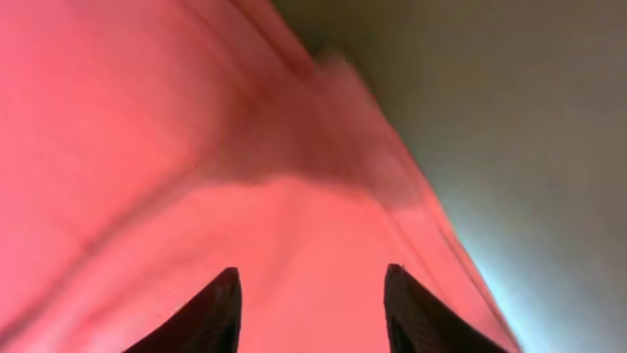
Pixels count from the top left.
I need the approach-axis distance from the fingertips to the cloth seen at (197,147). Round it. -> About 0.05 m.
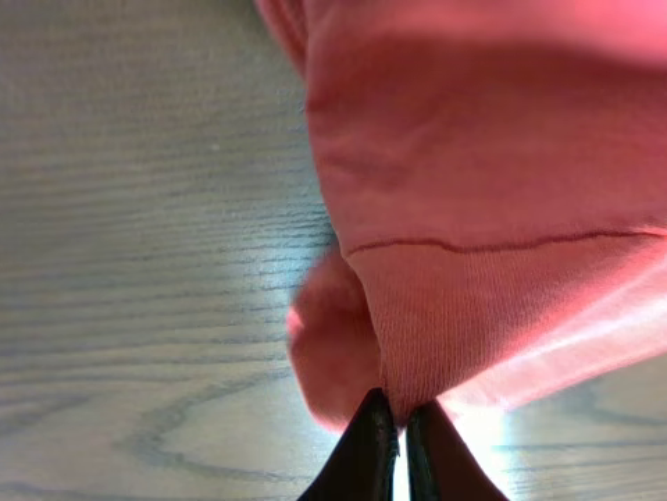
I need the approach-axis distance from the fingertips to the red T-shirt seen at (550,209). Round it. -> About 0.08 m.
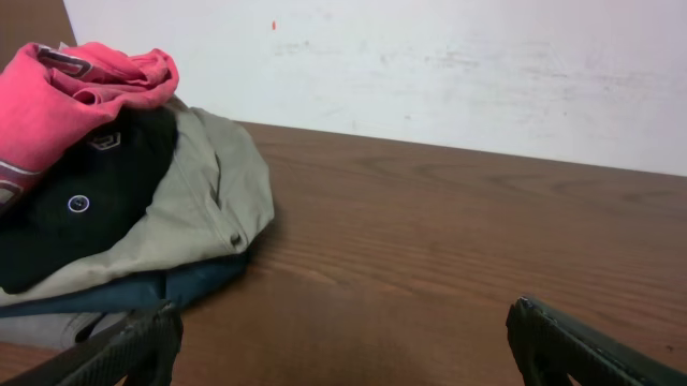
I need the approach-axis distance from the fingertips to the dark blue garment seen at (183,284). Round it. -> About 0.13 m.
